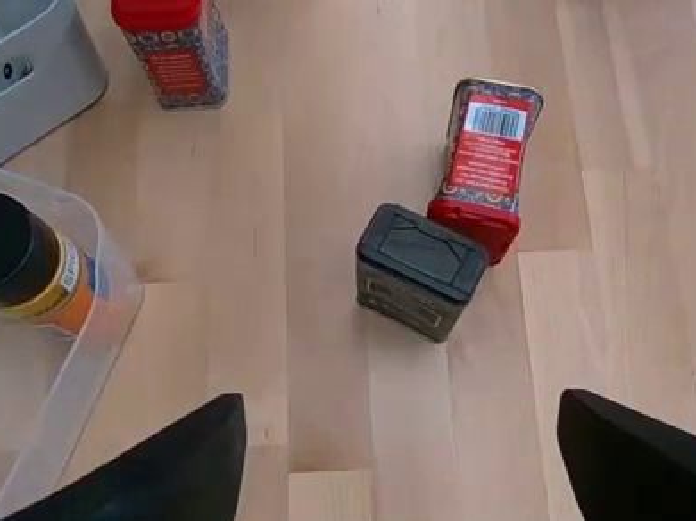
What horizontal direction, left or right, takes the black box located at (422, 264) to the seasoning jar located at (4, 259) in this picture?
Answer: Left.
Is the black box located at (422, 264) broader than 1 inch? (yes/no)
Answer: Yes.
